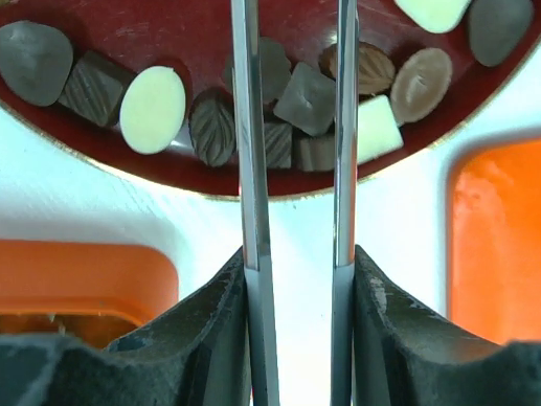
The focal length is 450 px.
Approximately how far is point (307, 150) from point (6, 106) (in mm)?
131

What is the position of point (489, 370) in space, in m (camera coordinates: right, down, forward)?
(0.019, 0.014, 0.037)

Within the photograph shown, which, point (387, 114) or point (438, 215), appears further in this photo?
point (438, 215)

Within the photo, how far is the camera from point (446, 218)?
0.842 ft

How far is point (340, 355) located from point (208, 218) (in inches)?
6.11

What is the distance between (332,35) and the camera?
0.701ft

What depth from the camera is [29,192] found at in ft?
0.790

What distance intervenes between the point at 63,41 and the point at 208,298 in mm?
151

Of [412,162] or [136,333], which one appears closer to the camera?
[136,333]

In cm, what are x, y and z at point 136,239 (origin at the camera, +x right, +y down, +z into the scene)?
(-7.2, 2.0, 25.3)

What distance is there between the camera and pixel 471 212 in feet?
0.827

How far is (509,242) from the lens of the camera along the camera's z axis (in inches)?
10.28

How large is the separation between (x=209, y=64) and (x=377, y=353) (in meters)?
0.176

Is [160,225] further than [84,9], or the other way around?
[160,225]

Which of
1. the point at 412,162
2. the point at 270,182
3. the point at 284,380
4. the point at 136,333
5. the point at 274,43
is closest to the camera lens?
the point at 136,333

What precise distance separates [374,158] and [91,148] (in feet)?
0.435

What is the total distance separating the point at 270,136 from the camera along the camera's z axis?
217mm

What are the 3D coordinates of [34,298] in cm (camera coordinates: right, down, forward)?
(-10.1, 4.1, 20.3)

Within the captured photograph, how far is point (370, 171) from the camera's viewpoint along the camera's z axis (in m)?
0.220

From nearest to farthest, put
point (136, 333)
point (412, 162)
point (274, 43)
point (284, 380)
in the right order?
point (136, 333), point (274, 43), point (412, 162), point (284, 380)

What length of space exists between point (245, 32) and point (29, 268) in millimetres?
175

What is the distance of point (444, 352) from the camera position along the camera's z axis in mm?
63

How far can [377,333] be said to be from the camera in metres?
0.077
